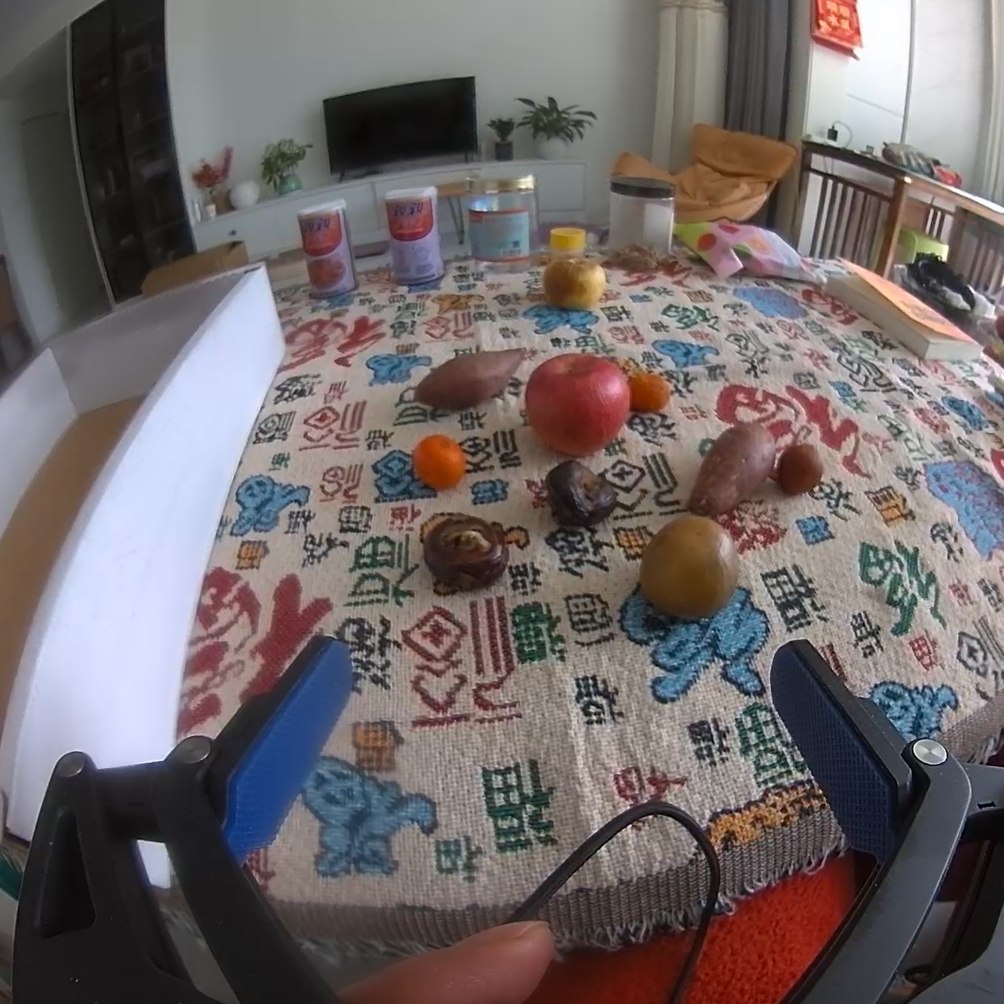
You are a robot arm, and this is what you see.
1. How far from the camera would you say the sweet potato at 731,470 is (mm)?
271mm.
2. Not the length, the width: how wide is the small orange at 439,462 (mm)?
31mm.
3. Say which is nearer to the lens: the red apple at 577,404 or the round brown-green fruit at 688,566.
The round brown-green fruit.
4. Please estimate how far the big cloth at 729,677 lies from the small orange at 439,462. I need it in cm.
19.4cm.
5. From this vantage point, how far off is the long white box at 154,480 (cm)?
20.6cm.
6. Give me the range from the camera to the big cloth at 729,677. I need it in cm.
21.3cm.
